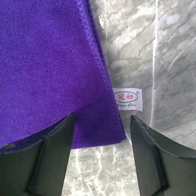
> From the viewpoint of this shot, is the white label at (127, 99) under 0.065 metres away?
no
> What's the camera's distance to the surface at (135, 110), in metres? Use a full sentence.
The camera is separated from the surface at (135, 110) by 0.155 metres.
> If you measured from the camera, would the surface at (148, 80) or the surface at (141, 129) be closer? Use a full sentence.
Between the surface at (148, 80) and the surface at (141, 129), the one more in the foreground is the surface at (141, 129).
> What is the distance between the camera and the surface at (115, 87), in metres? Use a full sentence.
The surface at (115, 87) is at a depth of 0.150 metres.
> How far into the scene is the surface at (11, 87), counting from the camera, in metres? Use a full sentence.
From where the picture was taken, the surface at (11, 87) is about 0.155 metres away.
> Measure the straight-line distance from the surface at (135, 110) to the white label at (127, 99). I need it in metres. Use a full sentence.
The 3D distance between the surface at (135, 110) and the white label at (127, 99) comes to 0.015 metres.
